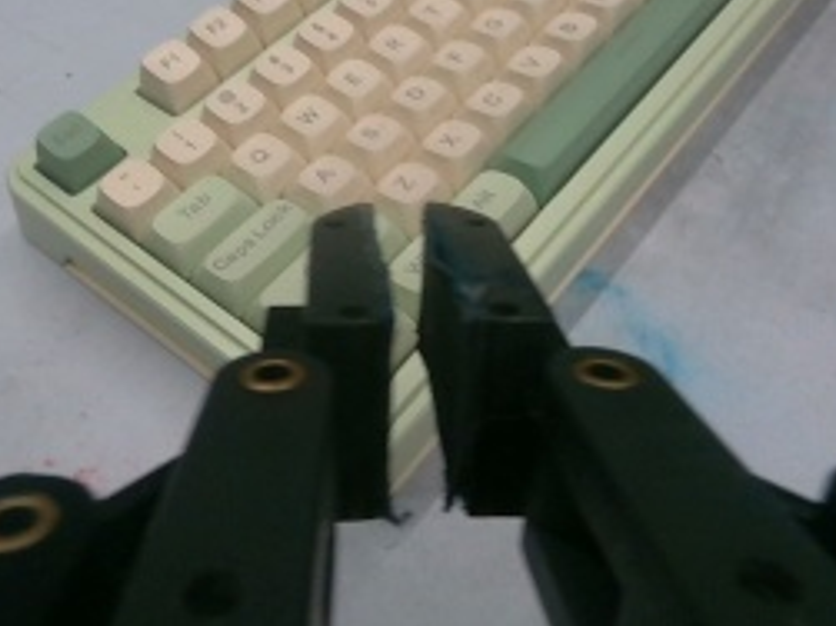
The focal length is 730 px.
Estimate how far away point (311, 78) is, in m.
0.21
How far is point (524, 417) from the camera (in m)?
0.09
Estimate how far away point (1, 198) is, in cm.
24.4
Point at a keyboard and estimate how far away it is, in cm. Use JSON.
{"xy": [484, 61], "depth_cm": 20.5}
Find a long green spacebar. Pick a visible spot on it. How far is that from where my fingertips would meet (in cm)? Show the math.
Where the fingertips would meet: at (392, 282), depth ≈ 10.8 cm
Long green spacebar: at (577, 118), depth ≈ 18.9 cm
Forward = object depth − fingertip depth = 18.9 − 10.8 = 8.1 cm
Right of the fingertips ≈ 5.2 cm
Down from the fingertips ≈ -4.7 cm
Distance = √(forward² + right² + down²) = √(8.1² + 5.2² + (-4.7)²) = 10.7 cm
